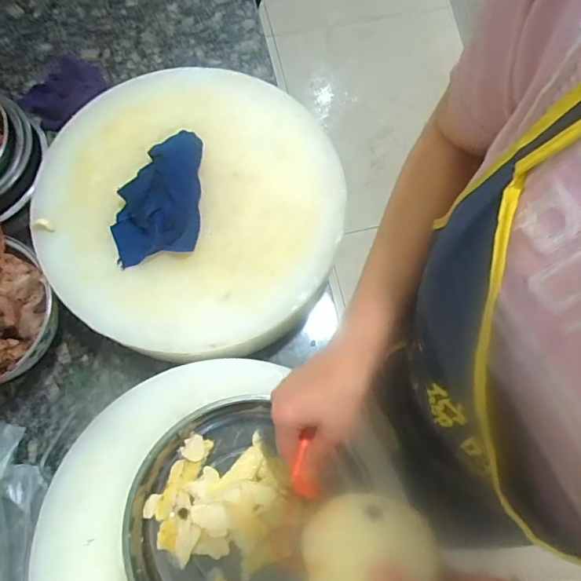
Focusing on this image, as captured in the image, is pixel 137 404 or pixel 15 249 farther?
pixel 15 249

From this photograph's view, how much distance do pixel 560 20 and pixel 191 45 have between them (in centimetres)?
68.8

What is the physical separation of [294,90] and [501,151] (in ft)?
5.113

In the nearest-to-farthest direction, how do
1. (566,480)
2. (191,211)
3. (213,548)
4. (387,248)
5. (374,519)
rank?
1. (566,480)
2. (374,519)
3. (387,248)
4. (213,548)
5. (191,211)

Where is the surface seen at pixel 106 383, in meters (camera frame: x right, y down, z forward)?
(-0.231, 0.117, 0.601)

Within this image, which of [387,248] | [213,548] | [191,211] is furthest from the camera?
[191,211]

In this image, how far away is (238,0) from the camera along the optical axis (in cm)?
79.4

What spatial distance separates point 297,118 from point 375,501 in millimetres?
452

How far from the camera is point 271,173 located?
0.593 metres

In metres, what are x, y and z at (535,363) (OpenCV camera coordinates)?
(0.117, 0.035, 0.229)

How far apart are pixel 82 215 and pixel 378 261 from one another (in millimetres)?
368

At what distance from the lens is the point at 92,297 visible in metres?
0.536

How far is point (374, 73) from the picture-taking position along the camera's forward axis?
5.799ft

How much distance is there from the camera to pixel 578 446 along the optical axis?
0.723 ft

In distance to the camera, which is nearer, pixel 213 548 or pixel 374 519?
pixel 374 519

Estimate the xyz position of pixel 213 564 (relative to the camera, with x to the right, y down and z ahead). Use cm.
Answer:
(-7.4, 26.6, 46.3)

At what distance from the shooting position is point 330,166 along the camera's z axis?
0.591 metres

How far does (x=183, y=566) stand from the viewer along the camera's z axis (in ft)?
1.508

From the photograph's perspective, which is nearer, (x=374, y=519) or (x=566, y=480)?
(x=566, y=480)

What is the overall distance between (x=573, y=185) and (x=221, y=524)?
422mm

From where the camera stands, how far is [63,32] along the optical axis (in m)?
0.773

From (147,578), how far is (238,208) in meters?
0.401

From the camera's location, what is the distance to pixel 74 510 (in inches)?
18.72
